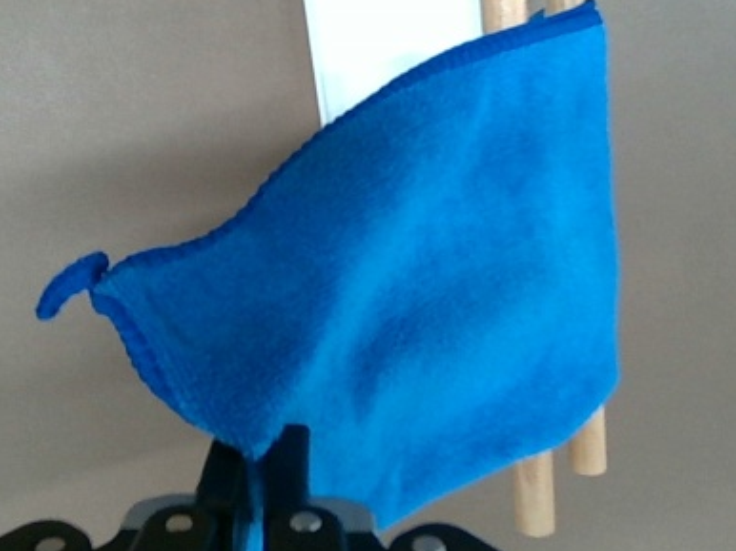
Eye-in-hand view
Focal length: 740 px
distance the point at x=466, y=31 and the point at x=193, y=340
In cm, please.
26.3

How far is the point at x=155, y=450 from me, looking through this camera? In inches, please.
14.6

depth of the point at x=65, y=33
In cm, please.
32.0

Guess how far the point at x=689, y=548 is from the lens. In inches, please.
18.9

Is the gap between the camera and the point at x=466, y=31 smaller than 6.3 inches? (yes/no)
No.

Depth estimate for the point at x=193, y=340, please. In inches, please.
6.6

